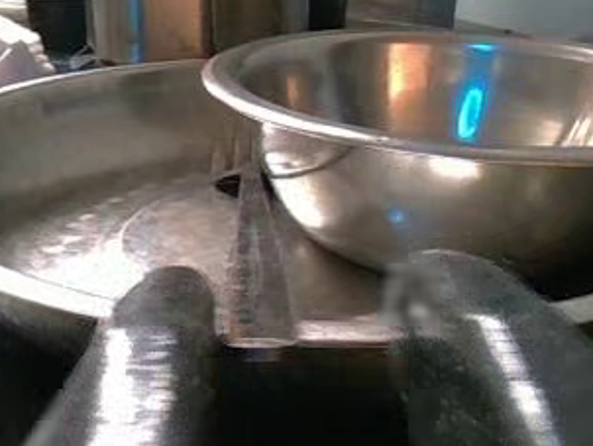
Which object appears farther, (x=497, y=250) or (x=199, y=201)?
(x=199, y=201)

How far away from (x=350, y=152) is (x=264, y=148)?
3.2cm

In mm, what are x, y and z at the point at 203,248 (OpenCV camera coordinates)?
(-25, 6, 205)

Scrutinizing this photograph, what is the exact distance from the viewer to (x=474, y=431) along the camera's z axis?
7.2 cm

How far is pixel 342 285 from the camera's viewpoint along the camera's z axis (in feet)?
0.60

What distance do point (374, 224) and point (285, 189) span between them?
2.6 cm

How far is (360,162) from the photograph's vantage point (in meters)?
0.17

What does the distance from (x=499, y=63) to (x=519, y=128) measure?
21mm

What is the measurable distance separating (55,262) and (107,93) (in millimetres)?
81

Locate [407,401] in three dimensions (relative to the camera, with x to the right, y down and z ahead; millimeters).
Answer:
(12, 20, 91)

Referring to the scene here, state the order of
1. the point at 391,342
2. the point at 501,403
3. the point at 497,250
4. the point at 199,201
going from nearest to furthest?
the point at 501,403, the point at 391,342, the point at 497,250, the point at 199,201

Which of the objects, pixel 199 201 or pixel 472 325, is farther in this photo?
pixel 199 201

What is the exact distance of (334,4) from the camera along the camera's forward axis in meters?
0.49

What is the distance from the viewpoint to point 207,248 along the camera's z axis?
0.20 meters

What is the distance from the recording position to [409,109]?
22.8 centimetres

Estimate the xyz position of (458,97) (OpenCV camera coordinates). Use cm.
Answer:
(4.3, -3.5, 22.6)

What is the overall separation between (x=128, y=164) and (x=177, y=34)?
0.14 meters

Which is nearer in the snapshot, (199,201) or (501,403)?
(501,403)

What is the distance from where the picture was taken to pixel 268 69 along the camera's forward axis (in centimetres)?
21.6

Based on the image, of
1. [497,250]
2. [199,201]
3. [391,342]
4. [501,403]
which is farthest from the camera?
[199,201]

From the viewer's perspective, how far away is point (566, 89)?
0.716ft

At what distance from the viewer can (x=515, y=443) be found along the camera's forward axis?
6.5 cm

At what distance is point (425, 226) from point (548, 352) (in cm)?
9.4
